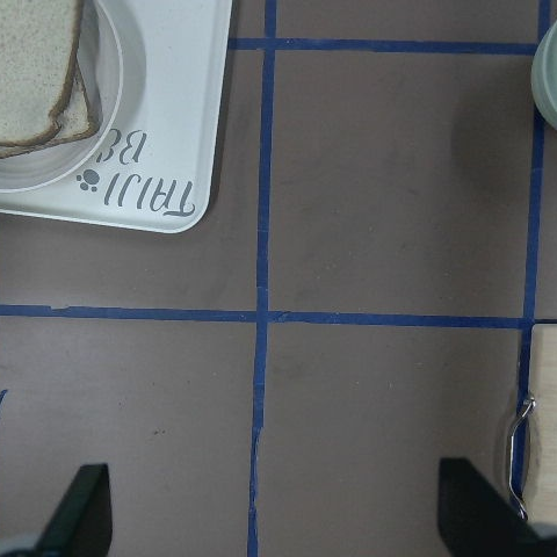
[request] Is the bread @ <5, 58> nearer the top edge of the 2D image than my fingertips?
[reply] Yes.
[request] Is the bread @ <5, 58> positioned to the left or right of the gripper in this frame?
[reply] I'm going with left.
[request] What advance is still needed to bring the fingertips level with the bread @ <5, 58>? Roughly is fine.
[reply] 30 cm.
